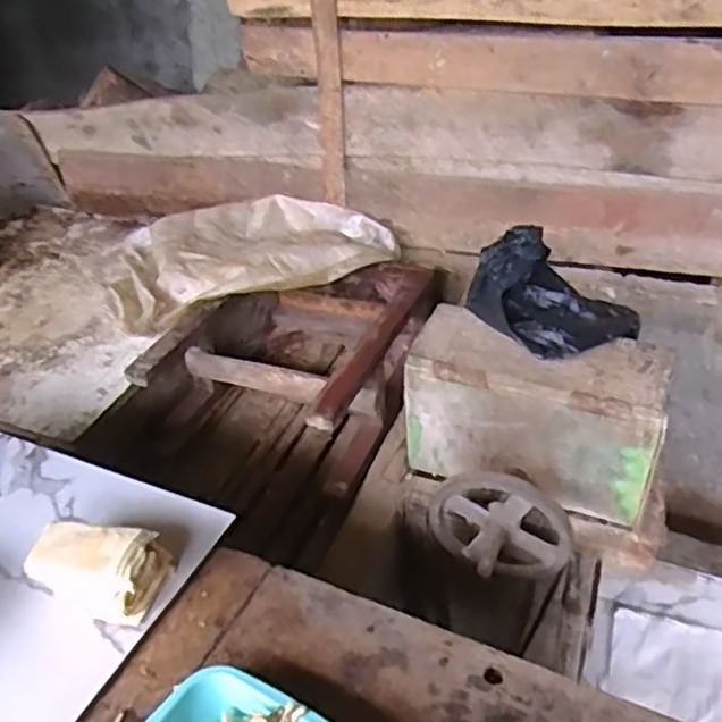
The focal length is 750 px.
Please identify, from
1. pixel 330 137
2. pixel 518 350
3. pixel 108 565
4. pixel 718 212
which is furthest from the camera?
pixel 330 137

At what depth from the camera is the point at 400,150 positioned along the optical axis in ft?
5.63

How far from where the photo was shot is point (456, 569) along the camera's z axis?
3.932ft

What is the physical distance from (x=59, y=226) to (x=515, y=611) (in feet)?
5.17

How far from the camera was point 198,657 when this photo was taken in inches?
30.49

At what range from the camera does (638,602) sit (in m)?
1.64

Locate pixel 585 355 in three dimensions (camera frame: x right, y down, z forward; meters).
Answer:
(0.297, -0.007, 0.988)

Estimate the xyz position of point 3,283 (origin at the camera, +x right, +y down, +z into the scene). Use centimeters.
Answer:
(-87.6, -19.1, 183.3)

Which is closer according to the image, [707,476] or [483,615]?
[483,615]

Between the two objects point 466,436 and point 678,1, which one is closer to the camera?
point 466,436

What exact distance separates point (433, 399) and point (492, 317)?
14.6cm

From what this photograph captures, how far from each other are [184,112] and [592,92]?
967 millimetres

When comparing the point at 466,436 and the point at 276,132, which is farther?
the point at 276,132

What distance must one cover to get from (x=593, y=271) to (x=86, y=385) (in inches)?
45.24

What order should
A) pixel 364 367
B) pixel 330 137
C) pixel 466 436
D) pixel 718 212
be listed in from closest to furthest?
pixel 466 436 < pixel 364 367 < pixel 718 212 < pixel 330 137

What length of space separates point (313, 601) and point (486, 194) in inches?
45.11

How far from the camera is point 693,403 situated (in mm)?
1776

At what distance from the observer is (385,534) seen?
46.33 inches

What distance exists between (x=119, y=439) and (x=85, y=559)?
0.73m

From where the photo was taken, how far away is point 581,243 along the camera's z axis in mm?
1713

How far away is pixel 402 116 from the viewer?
1.68m

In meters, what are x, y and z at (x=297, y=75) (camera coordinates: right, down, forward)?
(-0.147, -0.666, 1.742)

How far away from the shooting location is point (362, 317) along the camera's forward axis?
5.707 feet
